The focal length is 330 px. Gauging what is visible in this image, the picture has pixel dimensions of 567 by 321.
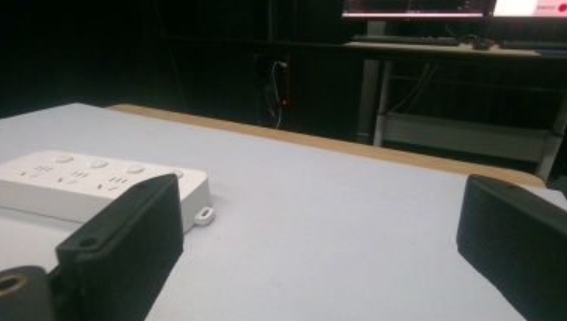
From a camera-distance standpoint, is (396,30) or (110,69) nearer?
(110,69)

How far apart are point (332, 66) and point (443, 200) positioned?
190.0 centimetres

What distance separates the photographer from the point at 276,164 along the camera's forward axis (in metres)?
0.410

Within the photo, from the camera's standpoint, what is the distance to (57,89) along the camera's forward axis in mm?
1299

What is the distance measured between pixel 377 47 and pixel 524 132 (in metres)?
1.006

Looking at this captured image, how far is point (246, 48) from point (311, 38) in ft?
3.240

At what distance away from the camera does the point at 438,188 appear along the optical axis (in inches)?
14.23

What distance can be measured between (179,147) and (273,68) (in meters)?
1.844

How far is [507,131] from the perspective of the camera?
1.646 meters

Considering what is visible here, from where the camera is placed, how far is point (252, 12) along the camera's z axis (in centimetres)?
163.9

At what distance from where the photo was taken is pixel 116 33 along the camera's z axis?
149.0cm

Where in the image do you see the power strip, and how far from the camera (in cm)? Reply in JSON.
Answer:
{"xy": [86, 185], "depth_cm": 28.3}

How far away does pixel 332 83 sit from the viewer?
7.049 ft

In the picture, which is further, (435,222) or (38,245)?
(435,222)

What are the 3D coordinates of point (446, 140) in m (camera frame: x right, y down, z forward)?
(0.889, -0.110, 1.779)

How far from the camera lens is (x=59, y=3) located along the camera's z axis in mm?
1256

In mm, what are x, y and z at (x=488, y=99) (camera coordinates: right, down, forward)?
(1144, -339, 1820)

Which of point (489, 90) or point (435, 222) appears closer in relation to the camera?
point (435, 222)
